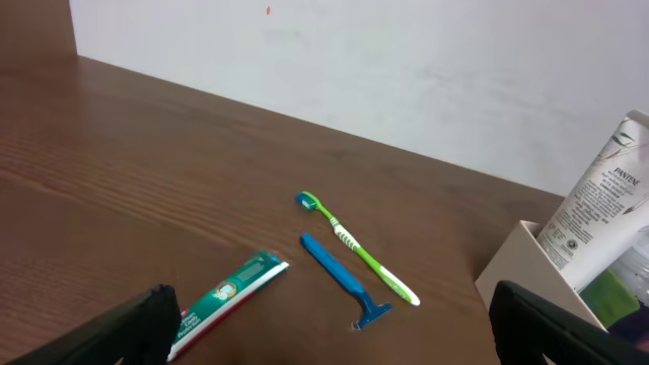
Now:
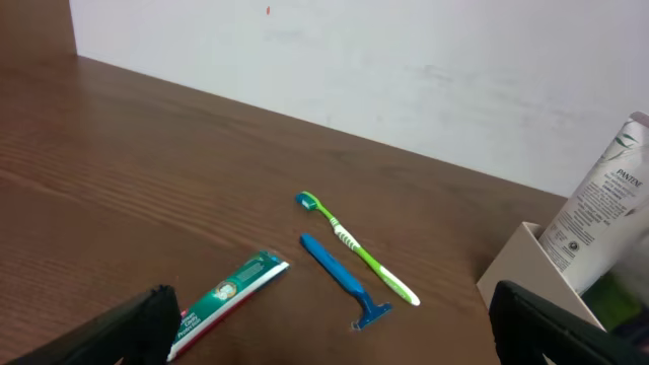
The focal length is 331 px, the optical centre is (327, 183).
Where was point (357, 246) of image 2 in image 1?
[357, 246]
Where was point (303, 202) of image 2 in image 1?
[303, 202]
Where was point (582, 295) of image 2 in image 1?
[580, 293]
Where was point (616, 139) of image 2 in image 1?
[613, 137]
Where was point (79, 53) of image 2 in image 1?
[79, 53]
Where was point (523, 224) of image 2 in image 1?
[521, 223]
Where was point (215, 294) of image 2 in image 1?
[215, 294]
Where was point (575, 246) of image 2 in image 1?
[573, 245]
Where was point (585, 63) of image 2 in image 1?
[583, 63]
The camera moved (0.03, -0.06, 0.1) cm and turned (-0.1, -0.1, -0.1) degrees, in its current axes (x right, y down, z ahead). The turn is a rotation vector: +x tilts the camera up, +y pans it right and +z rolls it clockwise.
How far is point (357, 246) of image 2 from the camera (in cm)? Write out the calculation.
Match in image 1: (357, 246)
Lens distortion: small
Without the rotation = (357, 246) rotated by (0.1, 0.1, 0.1) degrees = (357, 245)
Shift in y = 245 - 246 = -1 px, too small to triangulate
Depth by eye: about 35.3 cm
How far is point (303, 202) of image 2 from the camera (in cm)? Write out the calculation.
Match in image 1: (303, 202)
Lens distortion: small
Without the rotation = (303, 202) rotated by (0.1, 0.1, 0.1) degrees = (304, 201)
Shift in x = 304 - 303 = 1 px, too small to triangulate
Depth by eye: about 39.6 cm
